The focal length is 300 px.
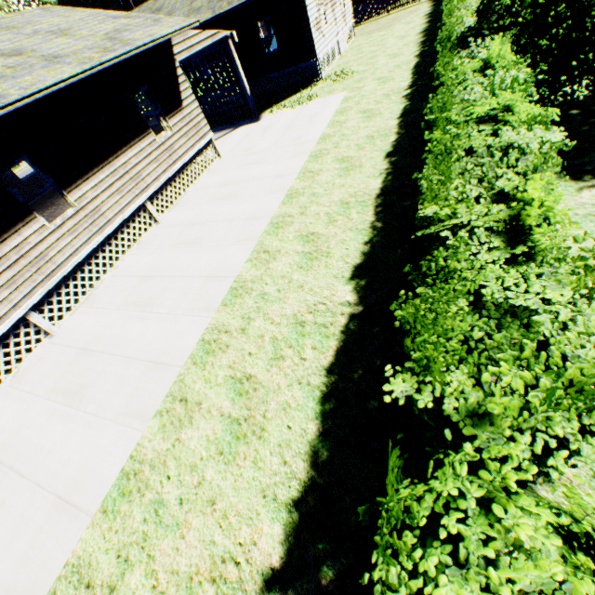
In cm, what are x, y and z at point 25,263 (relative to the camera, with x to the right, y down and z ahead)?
(-687, -86, 751)

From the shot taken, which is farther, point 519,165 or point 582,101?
point 582,101

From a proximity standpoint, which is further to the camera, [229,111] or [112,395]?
[229,111]

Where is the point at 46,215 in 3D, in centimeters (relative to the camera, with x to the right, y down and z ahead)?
(-1110, -363, 1313)

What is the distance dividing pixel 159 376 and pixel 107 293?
4416 millimetres

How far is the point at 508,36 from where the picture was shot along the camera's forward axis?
20.1ft

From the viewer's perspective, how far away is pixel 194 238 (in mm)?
9398

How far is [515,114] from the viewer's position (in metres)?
4.45

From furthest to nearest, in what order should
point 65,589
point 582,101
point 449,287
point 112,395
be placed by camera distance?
point 582,101 → point 112,395 → point 65,589 → point 449,287

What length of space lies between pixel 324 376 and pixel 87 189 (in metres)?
8.91

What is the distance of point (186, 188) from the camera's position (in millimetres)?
12188

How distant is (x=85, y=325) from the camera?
316 inches

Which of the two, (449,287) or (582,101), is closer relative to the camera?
(449,287)

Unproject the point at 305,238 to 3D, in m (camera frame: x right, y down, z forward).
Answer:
(0.20, -1.49, 7.52)

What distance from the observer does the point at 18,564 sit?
432 centimetres

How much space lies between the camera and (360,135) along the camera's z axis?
10703mm

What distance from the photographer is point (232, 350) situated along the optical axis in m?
5.79

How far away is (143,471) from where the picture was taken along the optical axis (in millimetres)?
4684

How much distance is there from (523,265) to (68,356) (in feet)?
30.0

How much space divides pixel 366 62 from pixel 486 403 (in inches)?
835

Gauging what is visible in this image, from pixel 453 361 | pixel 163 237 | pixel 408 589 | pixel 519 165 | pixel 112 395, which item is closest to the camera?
pixel 408 589

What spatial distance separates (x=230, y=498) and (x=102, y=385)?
4.00 metres

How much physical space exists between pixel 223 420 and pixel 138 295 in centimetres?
506
